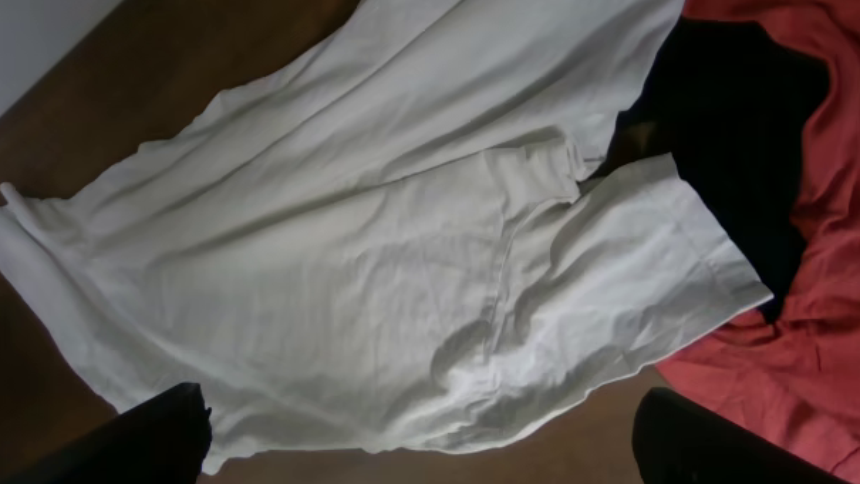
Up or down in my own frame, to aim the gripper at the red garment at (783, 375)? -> down
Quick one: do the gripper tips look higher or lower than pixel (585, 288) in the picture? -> lower
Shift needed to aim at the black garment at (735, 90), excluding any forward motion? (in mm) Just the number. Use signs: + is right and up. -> (199, 37)
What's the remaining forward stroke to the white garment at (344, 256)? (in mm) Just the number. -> 284
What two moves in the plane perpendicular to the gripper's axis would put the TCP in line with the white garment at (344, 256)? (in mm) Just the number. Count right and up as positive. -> (-68, -107)
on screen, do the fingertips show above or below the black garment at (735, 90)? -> below
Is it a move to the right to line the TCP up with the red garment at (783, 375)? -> yes
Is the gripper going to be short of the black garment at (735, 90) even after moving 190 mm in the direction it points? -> yes
